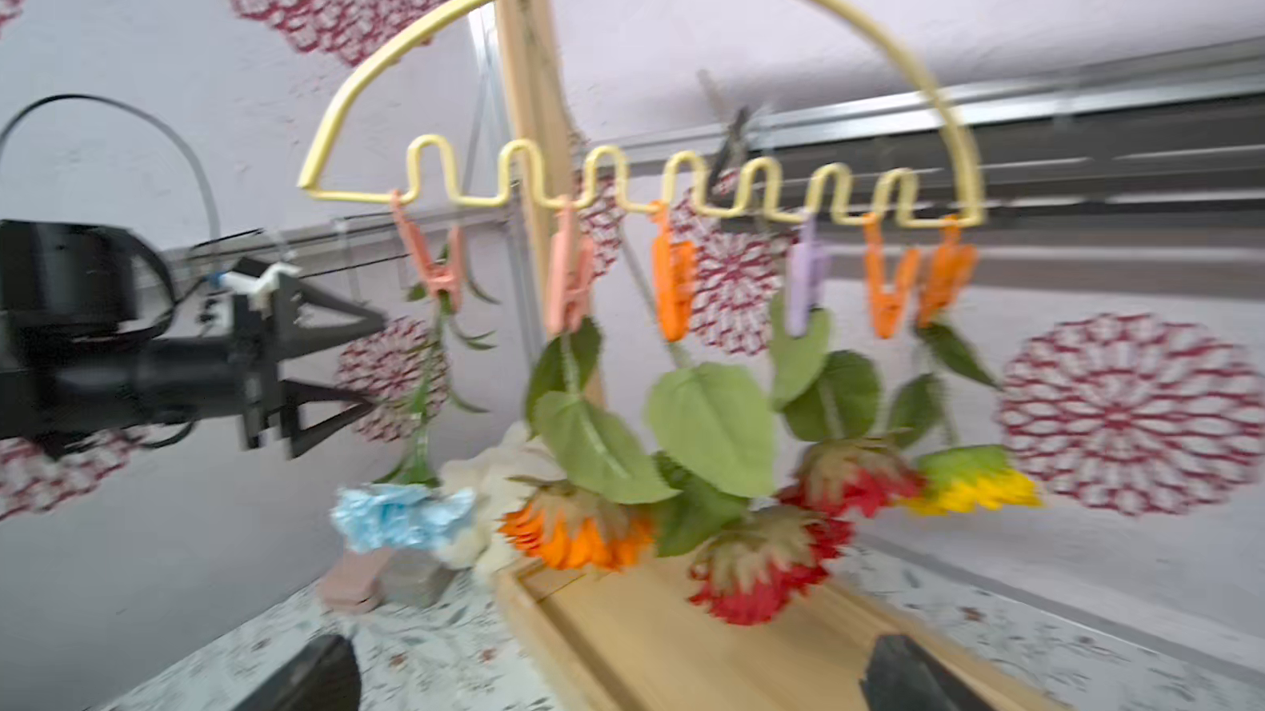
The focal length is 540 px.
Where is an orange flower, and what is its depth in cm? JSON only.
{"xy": [573, 529], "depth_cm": 33.1}
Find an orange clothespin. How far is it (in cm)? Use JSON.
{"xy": [567, 260], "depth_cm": 34.5}
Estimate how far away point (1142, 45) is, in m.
0.396
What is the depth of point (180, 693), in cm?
51.8
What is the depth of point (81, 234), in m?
0.320
